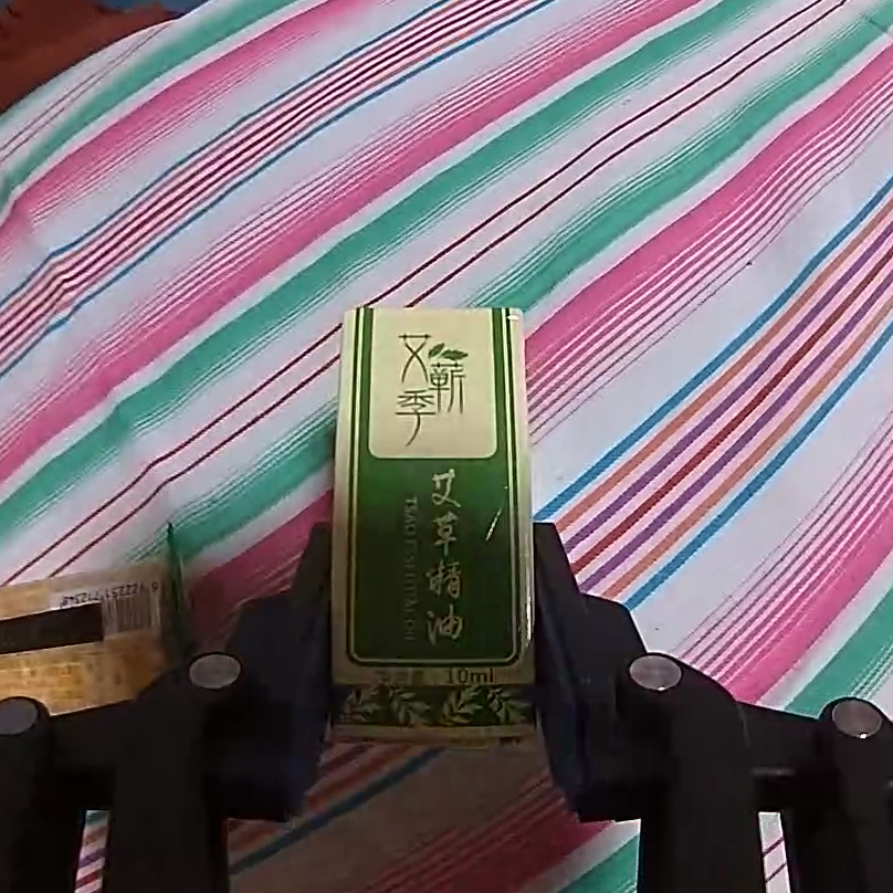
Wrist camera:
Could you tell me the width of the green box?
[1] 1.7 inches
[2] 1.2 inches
[2] 1.2 inches
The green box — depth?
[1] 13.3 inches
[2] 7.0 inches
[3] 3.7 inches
[3] 3.7 inches
